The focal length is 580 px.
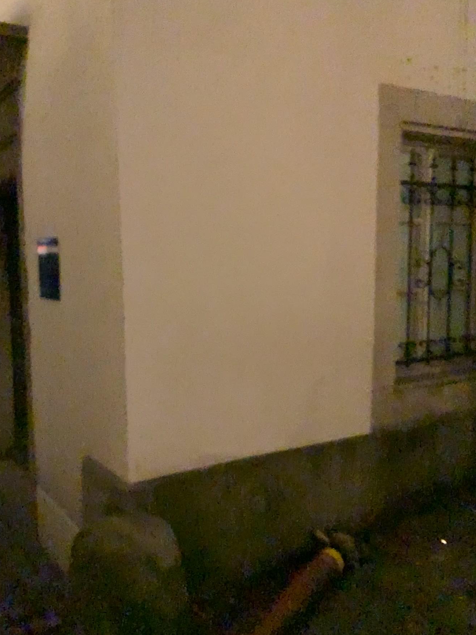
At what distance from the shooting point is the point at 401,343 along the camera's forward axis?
3.07m

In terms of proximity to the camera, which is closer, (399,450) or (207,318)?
(207,318)

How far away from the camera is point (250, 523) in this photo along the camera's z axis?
2.37m

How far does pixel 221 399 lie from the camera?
2278 mm

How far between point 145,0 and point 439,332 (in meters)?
2.23

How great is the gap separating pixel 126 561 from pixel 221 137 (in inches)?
59.3

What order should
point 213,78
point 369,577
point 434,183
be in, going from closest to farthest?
point 213,78, point 369,577, point 434,183

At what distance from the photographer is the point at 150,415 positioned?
213 centimetres

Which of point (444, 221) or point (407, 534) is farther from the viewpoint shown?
point (444, 221)

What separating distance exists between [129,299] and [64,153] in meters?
0.82

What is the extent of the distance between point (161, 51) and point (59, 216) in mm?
891

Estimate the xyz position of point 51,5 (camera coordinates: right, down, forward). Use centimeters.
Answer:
(-80, -133, 243)

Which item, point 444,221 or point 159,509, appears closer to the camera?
point 159,509

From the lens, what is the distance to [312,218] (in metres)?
2.40

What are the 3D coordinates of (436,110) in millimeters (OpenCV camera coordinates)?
(934, -970, 2711)

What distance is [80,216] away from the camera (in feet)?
7.68

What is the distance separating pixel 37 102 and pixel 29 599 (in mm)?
2212

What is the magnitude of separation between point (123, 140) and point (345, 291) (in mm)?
1137

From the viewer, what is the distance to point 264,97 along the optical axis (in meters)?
2.22

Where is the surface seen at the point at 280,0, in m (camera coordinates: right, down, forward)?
(0.16, -1.22, 2.20)

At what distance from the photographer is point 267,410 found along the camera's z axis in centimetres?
239

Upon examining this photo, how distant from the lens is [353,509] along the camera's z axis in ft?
8.68

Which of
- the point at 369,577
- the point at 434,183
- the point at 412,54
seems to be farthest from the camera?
the point at 434,183
